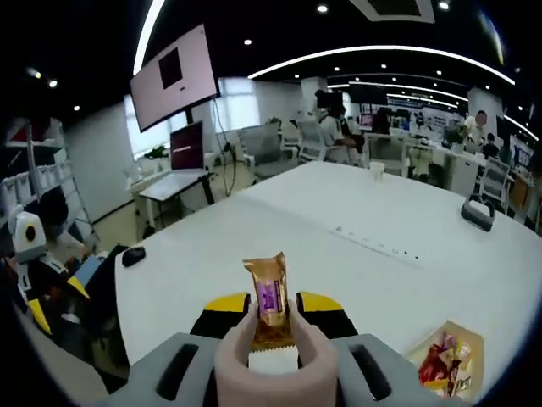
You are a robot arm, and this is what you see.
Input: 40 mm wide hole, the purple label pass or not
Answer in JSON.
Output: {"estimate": true}
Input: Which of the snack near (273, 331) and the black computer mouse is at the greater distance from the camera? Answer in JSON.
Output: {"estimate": "black computer mouse"}
